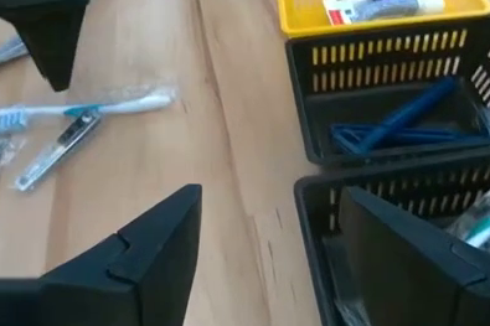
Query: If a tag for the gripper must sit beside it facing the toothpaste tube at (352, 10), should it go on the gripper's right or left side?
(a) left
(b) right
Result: b
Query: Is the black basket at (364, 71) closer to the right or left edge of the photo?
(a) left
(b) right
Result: b
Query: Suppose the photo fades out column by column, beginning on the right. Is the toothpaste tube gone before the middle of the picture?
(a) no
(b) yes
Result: b
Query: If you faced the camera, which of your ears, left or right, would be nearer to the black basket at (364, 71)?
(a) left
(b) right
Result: a
